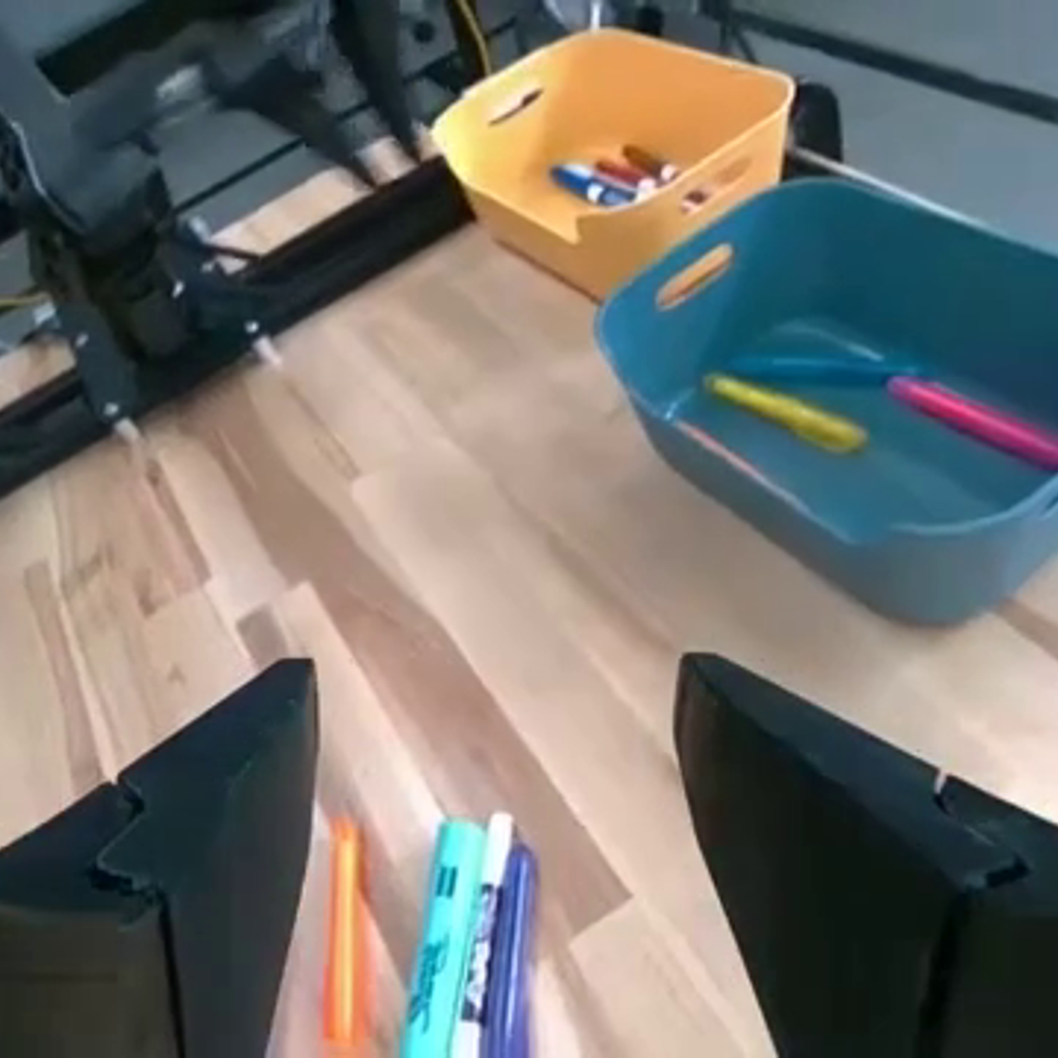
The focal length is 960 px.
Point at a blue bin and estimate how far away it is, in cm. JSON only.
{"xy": [833, 274], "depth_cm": 47.5}
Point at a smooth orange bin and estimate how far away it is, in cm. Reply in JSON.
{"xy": [612, 89], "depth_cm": 64.2}
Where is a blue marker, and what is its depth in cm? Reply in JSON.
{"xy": [580, 180], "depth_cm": 65.2}
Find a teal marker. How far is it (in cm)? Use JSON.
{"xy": [448, 930], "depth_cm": 34.0}
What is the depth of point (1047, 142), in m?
1.93
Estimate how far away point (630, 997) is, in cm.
32.3
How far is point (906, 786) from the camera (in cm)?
7.3
